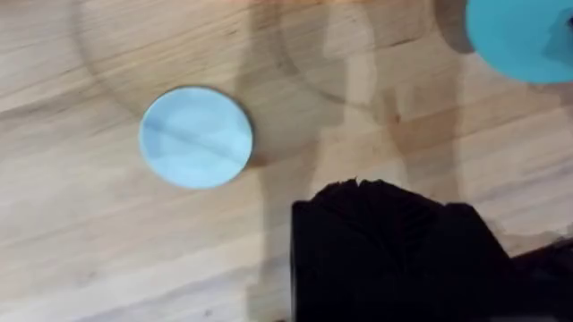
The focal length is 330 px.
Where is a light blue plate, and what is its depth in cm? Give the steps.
Pixel: (195, 133)
Opposite edges: (139, 137), (252, 137)
Size in the image = 252 − 139 = 113 px
Real size ≈ 11.5 cm
Distance = focal length × real size ÷ size in the image = 330 × 11.5 ÷ 113 = 33.6 cm
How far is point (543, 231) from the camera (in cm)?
50.5
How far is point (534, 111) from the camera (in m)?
0.406
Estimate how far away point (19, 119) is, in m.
0.314
